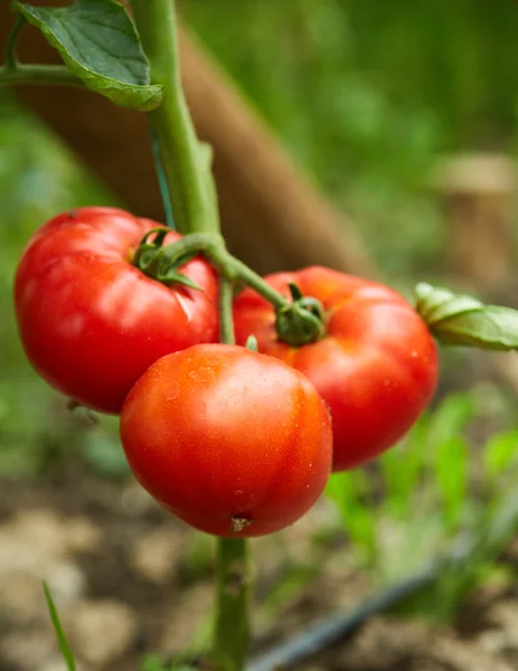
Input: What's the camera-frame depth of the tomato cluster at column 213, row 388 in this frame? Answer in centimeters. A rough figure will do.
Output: 42 centimeters
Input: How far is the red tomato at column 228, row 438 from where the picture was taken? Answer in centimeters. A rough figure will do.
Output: 42 centimeters
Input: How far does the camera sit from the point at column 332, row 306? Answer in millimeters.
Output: 498 millimeters
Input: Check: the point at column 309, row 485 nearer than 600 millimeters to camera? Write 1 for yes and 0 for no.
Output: 1
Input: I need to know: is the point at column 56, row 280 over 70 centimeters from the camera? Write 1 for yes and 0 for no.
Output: 0
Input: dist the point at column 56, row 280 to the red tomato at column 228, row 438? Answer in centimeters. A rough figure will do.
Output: 9 centimeters
